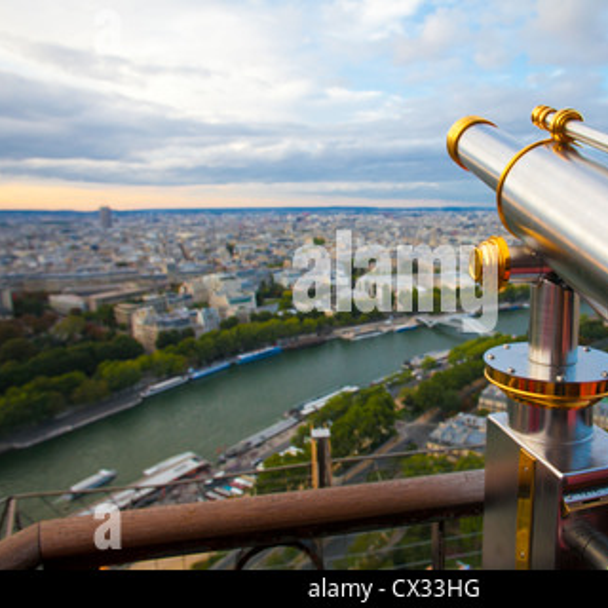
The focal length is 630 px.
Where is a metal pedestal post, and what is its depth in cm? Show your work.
Position in the image: (559, 451)
Opposite edges: (544, 280), (567, 565)
Size in the image = √((567 - 544)² + (565 - 280)²) = 286 px
Real size ≈ 42.0 cm
Distance = focal length × real size / size in the image = 630 × 42.0 / 286 = 92.5 cm
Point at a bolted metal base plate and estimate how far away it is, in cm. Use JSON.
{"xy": [553, 379], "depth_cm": 92.6}
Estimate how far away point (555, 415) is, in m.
0.937
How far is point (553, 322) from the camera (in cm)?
94.8
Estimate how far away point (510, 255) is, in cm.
94.2
